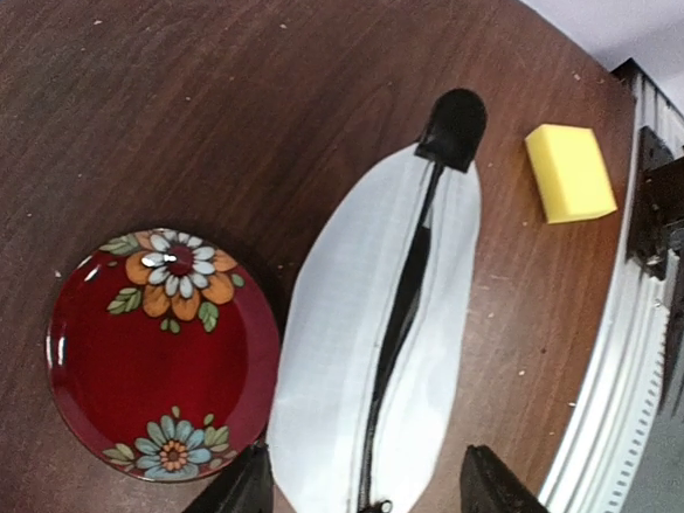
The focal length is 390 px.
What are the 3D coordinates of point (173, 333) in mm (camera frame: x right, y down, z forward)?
(-106, 48, 230)

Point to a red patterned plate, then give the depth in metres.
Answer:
(154,362), 0.224 metres

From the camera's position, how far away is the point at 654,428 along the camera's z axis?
300 mm

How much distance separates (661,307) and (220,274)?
0.438 meters

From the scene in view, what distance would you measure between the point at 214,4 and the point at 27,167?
0.210m

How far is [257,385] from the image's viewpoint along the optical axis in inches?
9.03

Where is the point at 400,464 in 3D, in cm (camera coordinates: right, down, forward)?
(2.7, 10.0, 17.1)

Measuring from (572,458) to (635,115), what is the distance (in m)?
0.425

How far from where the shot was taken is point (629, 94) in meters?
0.400

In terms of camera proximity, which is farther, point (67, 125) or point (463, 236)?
point (67, 125)

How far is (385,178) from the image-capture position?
0.178 m

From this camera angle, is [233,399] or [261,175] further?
[261,175]

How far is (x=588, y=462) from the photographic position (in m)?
0.278

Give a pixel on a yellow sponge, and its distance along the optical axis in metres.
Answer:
[572, 172], 0.297 metres

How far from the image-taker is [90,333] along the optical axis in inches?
8.52

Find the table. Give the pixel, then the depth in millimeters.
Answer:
(213, 88), 276 millimeters

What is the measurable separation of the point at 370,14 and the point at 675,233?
42.0 centimetres

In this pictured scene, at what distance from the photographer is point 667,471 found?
11.61 inches

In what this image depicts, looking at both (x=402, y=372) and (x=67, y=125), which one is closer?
(x=402, y=372)

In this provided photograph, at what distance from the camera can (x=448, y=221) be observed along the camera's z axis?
18.3 centimetres
